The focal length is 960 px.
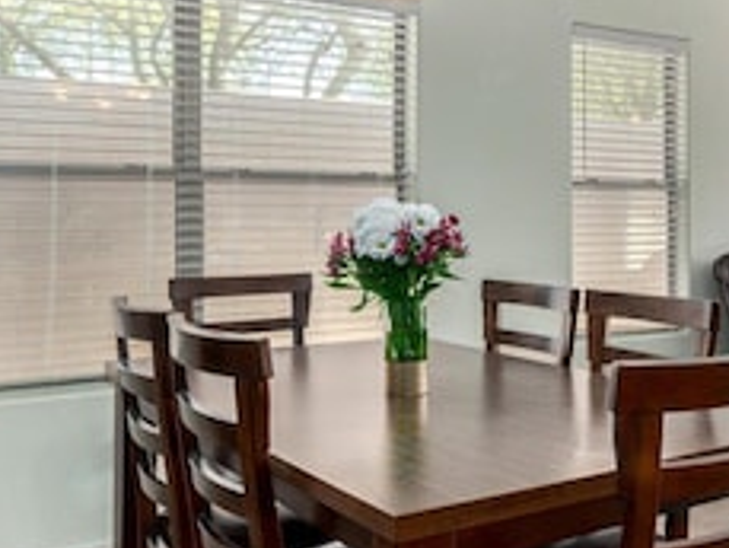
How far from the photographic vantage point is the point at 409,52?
4131mm

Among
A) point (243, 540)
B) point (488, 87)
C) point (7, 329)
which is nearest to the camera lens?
point (243, 540)

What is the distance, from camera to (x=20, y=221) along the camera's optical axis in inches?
142

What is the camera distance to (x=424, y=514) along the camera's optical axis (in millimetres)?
1393

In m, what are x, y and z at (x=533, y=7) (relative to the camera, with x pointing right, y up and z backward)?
(0.80, 1.25, -4.35)

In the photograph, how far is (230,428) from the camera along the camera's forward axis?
170 cm

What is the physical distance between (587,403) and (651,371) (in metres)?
0.80

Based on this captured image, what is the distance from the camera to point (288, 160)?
13.1 ft

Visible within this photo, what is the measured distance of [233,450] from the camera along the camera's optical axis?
1.71 m

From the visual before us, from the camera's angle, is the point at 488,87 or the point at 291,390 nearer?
the point at 291,390

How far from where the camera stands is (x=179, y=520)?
206 cm

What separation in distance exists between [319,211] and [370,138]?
39 centimetres

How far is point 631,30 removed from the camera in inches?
183

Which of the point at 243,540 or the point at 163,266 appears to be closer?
the point at 243,540

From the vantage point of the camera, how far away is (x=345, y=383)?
243cm

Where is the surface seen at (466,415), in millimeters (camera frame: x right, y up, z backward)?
(223, -292, -2016)

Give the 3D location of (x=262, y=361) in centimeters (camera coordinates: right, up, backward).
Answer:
(-15, -13, -158)

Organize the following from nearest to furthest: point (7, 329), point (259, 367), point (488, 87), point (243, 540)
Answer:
point (259, 367), point (243, 540), point (7, 329), point (488, 87)

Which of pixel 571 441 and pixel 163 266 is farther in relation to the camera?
pixel 163 266

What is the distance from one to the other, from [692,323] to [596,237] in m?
2.51

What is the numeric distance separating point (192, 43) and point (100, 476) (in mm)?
1633

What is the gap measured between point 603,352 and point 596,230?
7.08 ft

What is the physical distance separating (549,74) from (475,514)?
3.34m
